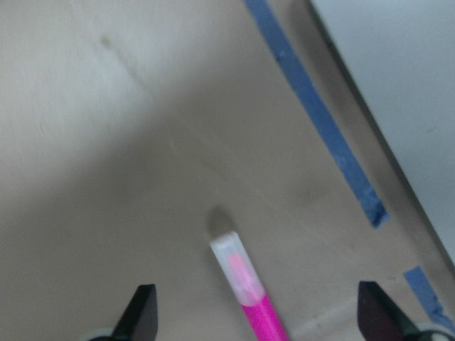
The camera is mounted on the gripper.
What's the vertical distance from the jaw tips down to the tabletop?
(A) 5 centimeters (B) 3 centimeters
B
